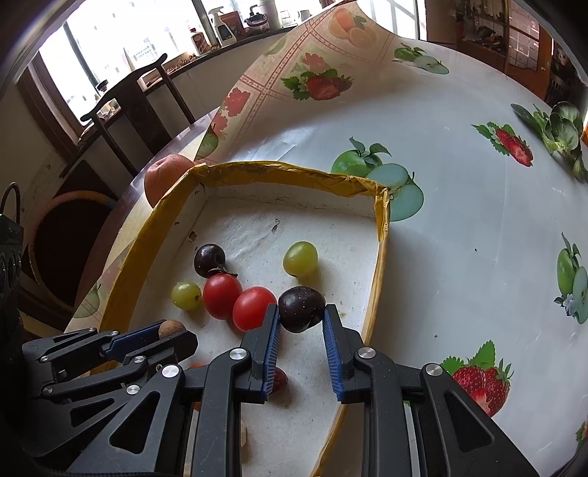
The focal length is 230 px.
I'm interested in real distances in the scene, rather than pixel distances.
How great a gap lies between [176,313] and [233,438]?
0.507 ft

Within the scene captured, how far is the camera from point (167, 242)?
0.184 m

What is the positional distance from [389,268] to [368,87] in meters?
0.232

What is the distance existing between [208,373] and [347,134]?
0.234 m

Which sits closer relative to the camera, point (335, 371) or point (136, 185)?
point (335, 371)

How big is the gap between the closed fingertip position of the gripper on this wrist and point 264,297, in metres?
0.026

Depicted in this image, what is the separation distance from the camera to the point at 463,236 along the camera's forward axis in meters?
0.147

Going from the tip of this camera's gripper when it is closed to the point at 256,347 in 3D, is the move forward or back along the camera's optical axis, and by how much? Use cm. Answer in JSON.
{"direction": "back", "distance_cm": 4.7}

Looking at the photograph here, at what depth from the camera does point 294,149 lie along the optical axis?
0.738ft

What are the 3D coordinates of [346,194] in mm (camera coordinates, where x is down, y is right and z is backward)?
(-43, 35, -165)

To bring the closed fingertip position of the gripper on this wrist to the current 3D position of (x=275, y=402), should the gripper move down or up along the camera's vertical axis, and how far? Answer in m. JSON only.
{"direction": "down", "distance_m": 0.062}

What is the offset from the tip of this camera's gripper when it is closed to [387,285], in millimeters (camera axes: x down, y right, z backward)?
(-13, 60, -20)

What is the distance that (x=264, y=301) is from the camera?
13.5cm

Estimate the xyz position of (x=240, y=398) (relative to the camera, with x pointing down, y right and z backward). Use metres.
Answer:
(0.051, -0.021, -0.065)

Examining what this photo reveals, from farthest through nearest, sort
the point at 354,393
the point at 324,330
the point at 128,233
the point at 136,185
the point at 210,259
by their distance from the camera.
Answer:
1. the point at 136,185
2. the point at 128,233
3. the point at 210,259
4. the point at 324,330
5. the point at 354,393

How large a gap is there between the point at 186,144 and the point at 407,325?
0.504 m

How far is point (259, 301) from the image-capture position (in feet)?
0.441

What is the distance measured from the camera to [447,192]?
16.2 cm

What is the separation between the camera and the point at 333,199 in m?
0.173

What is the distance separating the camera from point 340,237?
6.76 inches

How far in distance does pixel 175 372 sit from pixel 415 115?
0.290m

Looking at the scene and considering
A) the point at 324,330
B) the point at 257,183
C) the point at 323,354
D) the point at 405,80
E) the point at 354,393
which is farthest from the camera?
the point at 405,80

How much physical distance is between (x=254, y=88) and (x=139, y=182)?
1.092 ft

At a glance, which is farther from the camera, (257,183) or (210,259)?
(257,183)

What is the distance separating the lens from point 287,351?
140mm

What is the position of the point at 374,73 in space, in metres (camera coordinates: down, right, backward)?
(-0.246, 0.102, -0.226)
